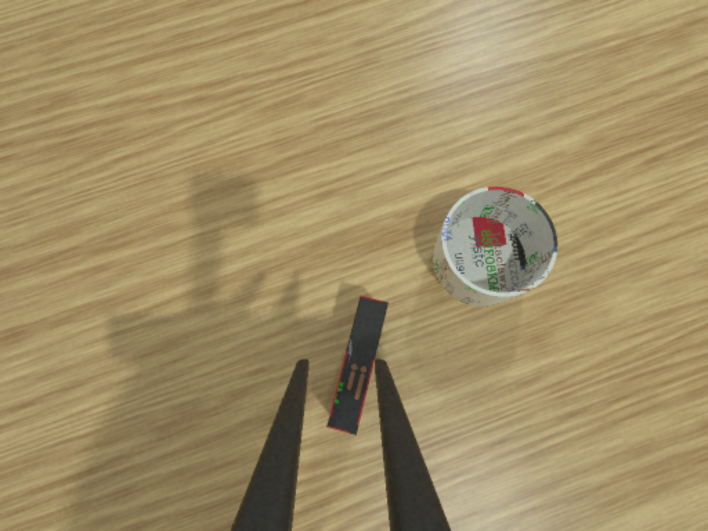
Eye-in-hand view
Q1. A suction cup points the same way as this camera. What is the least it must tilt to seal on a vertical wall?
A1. 76 deg

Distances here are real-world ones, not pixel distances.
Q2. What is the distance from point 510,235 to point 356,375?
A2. 0.13 m

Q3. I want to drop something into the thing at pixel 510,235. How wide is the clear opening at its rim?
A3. 0.05 m

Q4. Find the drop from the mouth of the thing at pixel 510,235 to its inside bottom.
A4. 0.04 m

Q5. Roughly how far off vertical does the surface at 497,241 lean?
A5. 90 deg

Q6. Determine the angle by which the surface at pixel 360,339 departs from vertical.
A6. 90 deg

